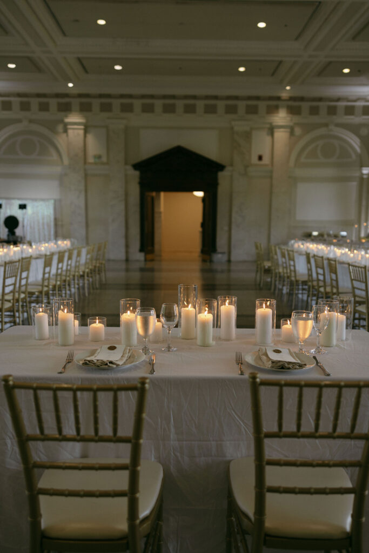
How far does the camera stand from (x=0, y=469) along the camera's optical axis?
182cm

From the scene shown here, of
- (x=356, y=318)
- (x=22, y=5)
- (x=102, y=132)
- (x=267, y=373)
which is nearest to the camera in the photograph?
(x=267, y=373)

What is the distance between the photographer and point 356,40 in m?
10.9

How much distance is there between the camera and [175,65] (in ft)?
42.0

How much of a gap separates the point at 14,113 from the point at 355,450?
51.1 ft

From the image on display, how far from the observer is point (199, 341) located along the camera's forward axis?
222 centimetres

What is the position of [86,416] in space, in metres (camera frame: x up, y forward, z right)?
(-0.57, 1.81, -0.40)

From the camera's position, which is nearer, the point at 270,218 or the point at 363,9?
the point at 363,9

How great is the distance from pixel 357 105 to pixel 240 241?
5.93m

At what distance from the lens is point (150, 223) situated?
1590 centimetres

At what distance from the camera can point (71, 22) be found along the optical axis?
33.3 ft

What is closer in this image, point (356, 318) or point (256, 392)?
point (256, 392)

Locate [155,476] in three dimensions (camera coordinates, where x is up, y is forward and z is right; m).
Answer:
(-0.76, 1.69, -0.11)

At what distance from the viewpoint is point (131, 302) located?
90.9 inches

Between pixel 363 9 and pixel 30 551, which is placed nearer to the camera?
pixel 30 551

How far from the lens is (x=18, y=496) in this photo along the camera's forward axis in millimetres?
1827

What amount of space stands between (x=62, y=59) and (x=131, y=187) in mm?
4506

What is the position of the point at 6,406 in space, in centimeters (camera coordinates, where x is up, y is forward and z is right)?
(-52, 179, -71)

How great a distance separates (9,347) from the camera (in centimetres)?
219

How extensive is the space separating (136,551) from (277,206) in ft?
47.5

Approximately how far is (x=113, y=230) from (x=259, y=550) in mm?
14213

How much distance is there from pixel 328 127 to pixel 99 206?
8167 mm

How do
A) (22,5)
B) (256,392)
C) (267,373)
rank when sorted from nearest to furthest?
(256,392) < (267,373) < (22,5)
